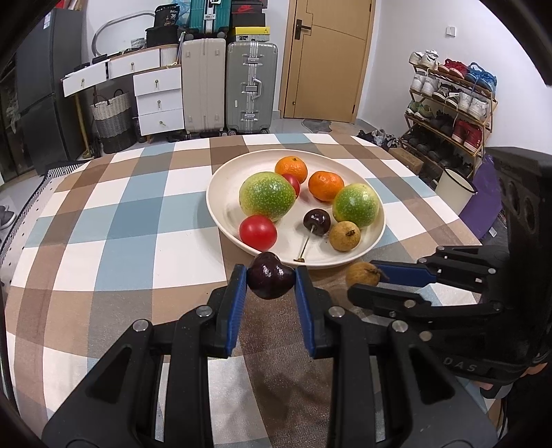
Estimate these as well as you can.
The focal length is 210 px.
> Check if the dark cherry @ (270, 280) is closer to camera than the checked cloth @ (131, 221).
Yes
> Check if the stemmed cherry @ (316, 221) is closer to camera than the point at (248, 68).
Yes
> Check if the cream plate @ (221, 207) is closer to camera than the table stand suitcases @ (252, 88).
Yes
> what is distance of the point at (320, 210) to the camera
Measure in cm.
The depth is 20.4 centimeters.
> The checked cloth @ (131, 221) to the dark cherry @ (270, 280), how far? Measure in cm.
Roughly 18.5 centimeters.
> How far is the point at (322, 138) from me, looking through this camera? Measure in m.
0.421 meters or so.
